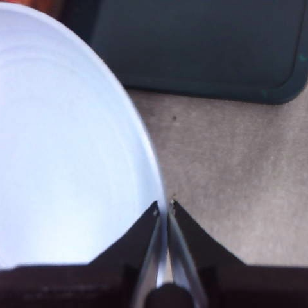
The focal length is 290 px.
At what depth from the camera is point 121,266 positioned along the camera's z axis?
2.30 inches

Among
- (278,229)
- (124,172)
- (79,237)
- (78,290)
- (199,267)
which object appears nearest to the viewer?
(78,290)

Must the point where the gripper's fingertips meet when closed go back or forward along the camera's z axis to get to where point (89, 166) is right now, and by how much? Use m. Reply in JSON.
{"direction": "forward", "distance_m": 0.037}

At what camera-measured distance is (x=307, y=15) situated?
0.242 metres

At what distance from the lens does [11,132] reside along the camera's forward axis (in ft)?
0.577

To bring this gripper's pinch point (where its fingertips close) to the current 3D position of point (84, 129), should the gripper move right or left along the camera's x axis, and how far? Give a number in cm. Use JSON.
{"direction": "left", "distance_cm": 4.2}

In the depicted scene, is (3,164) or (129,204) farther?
(3,164)

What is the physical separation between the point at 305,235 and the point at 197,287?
0.612 ft

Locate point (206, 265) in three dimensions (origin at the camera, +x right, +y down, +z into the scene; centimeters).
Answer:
(1.4, 3.0, 7.9)

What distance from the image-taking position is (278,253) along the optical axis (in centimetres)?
22.9

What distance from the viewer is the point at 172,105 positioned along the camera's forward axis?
0.280 meters

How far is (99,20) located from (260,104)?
19.9 centimetres

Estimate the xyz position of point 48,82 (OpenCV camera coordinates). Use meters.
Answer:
(-0.055, -0.038, 0.155)

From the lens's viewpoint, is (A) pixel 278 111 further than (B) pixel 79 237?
Yes

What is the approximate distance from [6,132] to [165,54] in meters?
0.171

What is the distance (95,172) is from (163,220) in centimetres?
5.6

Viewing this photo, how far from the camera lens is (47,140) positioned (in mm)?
167

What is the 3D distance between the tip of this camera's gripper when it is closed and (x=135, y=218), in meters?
0.034

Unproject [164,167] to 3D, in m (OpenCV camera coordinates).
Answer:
(0.009, 0.013, 0.274)

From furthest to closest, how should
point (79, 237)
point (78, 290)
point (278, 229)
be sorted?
point (278, 229) → point (79, 237) → point (78, 290)

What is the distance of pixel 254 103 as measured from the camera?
0.252m

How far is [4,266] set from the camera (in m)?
0.195

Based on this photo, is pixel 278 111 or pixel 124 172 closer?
pixel 124 172

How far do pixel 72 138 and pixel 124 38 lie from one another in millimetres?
187

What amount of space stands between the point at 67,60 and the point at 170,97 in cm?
15.0

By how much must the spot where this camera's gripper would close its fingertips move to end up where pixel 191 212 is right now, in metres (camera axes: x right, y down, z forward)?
(0.028, 0.024, 0.135)

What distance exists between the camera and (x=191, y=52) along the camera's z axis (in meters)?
0.277
